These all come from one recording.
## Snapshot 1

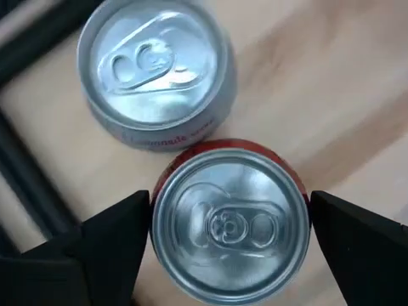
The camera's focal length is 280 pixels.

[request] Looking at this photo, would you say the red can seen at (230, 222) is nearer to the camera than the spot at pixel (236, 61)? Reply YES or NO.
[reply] YES
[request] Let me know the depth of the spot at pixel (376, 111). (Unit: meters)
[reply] About 0.204 m from the camera.
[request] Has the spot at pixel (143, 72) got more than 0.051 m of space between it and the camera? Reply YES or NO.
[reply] YES
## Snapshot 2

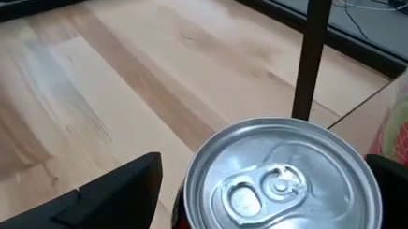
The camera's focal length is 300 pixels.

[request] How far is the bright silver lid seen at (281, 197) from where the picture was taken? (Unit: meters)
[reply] Roughly 0.084 m.
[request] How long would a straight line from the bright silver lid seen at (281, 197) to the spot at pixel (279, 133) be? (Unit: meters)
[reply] Estimated: 0.022 m.
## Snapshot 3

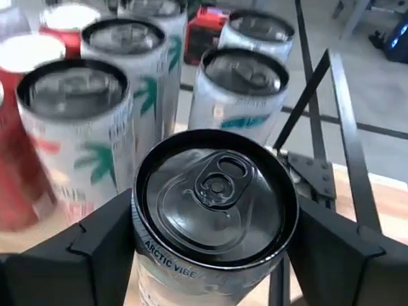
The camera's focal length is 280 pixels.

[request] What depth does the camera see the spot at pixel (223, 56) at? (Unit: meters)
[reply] It's about 0.181 m away.
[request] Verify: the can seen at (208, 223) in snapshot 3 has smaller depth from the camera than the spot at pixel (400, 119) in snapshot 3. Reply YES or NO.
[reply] YES
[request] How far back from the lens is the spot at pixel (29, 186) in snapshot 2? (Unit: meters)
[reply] 0.243 m or so.
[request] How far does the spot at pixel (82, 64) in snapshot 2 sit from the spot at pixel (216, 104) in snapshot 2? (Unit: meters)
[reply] 0.170 m
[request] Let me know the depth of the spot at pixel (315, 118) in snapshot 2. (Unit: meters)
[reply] The camera is 0.280 m from the spot at pixel (315, 118) in snapshot 2.
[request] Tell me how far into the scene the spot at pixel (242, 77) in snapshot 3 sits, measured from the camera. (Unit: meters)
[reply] 0.168 m from the camera.
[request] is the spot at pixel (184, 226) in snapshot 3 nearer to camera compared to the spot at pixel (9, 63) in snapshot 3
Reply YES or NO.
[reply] YES
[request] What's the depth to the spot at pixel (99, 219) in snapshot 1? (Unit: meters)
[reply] Maybe 0.079 m.
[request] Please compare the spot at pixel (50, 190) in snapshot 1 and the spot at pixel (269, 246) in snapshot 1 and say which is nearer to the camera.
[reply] The spot at pixel (269, 246) in snapshot 1, by the look of it.
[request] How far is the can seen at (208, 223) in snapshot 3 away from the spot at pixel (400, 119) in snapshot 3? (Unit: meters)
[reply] 2.334 m or so.
